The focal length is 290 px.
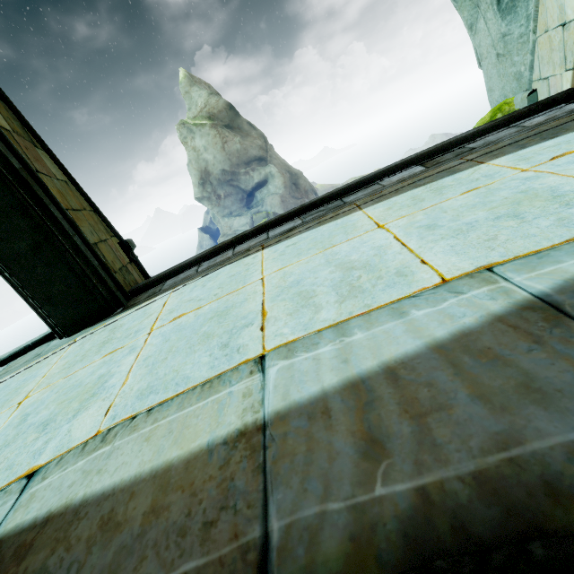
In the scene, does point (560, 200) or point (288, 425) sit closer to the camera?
point (288, 425)

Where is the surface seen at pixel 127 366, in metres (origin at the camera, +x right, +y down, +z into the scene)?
(-0.89, 0.45, 1.61)

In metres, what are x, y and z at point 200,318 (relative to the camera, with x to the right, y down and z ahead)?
(-0.54, 0.20, 1.79)

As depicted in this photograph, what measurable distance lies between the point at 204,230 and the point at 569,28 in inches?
2463

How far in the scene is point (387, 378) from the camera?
0.75 metres

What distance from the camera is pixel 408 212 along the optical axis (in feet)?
6.18

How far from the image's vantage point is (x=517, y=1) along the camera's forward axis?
4.02 metres

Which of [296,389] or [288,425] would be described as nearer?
[288,425]

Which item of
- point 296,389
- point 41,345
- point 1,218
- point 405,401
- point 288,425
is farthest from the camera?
point 41,345

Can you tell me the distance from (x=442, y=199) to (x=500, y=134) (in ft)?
5.67

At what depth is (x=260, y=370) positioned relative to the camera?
1026mm

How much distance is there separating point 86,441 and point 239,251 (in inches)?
91.3

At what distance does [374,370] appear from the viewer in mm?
795

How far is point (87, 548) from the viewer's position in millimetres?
689

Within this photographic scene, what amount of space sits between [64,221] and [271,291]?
8.68 ft

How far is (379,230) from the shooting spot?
5.96 ft

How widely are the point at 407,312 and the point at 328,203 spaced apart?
276 cm

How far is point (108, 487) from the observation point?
33.0 inches

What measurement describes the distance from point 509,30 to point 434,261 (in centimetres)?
544

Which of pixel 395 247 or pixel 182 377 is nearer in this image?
pixel 182 377

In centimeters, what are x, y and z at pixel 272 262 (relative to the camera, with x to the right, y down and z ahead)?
(-11, -19, 223)

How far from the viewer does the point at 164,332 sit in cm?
186

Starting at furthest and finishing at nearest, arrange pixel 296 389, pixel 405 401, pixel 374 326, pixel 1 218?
pixel 1 218
pixel 374 326
pixel 296 389
pixel 405 401
